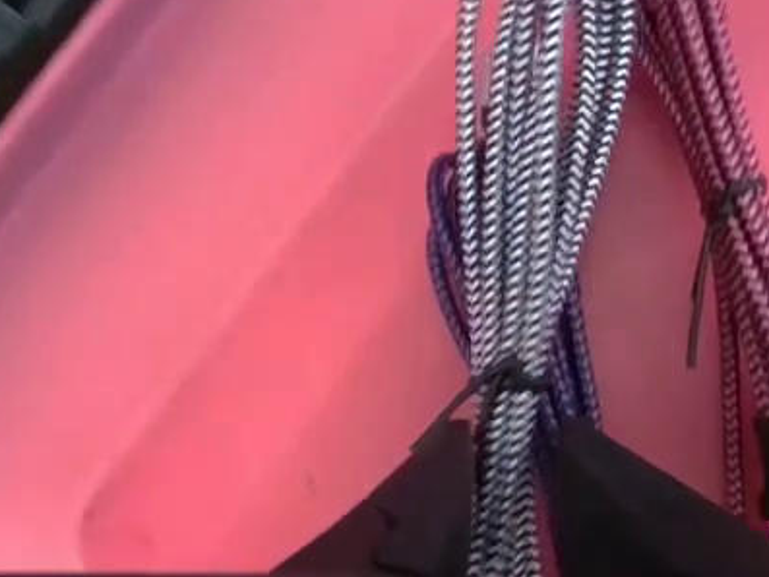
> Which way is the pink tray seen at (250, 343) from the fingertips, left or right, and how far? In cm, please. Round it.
Left by 5 cm
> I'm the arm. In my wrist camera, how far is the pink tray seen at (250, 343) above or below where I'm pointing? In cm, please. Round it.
Up by 1 cm
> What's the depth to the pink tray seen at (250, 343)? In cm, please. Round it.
13 cm
